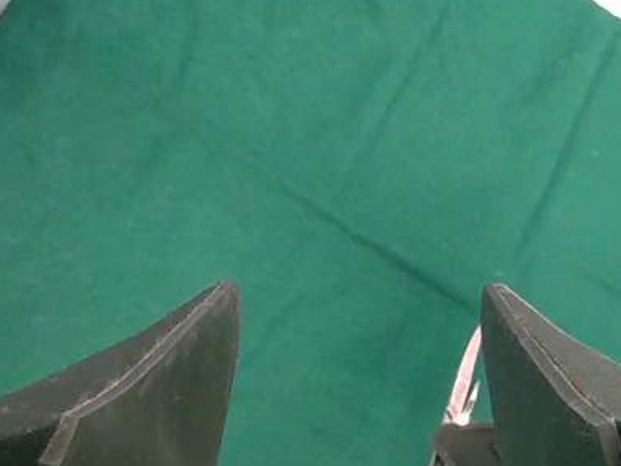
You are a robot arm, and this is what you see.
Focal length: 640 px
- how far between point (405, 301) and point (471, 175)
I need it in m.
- approx. 0.109 m
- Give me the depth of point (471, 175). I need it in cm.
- approx. 46.2 cm
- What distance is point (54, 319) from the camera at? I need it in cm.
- approx. 40.3 cm
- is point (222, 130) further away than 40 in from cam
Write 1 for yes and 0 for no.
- 0
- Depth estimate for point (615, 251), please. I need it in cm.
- approx. 46.7 cm
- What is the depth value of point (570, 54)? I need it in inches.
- approx. 19.6 in
